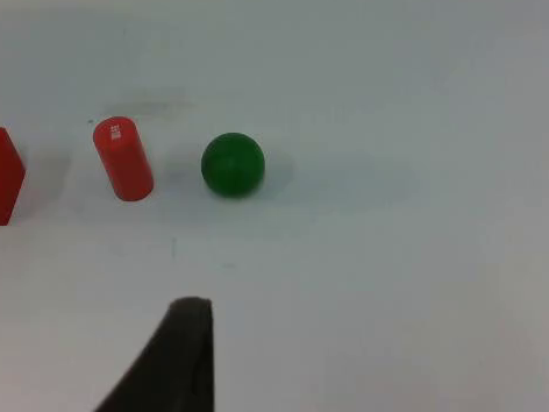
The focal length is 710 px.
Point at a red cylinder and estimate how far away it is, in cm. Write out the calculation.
Pixel: (119, 144)
Edge pixels: (103, 166), (143, 152)
Apparent span = sqrt((143 - 103)**2 + (166 - 152)**2) = 42 px
Real span ~ 2.7 cm
Depth = focal length * real span / apparent span = 710 * 2.7 / 42 = 45.6 cm
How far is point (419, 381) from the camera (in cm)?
39.4
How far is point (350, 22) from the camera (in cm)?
59.5
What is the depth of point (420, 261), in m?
0.443
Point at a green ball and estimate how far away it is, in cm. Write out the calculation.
Pixel: (233, 164)
Edge pixels: (233, 133), (233, 197)
Apparent span = 197 - 133 = 64 px
Real span ~ 4.3 cm
Depth = focal length * real span / apparent span = 710 * 4.3 / 64 = 47.7 cm
